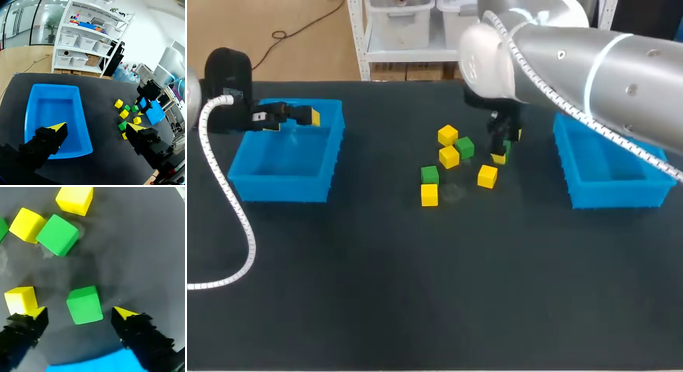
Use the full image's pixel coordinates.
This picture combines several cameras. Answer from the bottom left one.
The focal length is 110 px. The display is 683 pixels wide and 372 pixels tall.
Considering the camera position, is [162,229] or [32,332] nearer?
[32,332]

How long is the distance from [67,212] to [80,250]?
5.0 cm

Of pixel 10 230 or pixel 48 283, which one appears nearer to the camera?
pixel 10 230

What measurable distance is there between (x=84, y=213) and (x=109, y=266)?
0.063 m

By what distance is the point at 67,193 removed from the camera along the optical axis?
7.0 centimetres

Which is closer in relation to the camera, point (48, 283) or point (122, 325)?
point (122, 325)

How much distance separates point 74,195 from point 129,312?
0.407 ft

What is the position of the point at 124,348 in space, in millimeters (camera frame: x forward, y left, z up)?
(140, -54, -116)

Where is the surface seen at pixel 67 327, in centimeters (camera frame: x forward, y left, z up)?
(12.9, 3.3, -6.5)

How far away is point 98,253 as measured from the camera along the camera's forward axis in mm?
110

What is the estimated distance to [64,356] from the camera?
0.143 m

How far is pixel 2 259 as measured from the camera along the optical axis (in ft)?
0.354

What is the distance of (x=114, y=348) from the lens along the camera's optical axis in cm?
14.0

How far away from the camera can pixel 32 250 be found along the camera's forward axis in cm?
10.7

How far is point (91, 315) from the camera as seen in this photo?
9.1cm

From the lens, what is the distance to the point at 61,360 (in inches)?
5.75

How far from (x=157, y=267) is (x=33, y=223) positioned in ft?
0.488
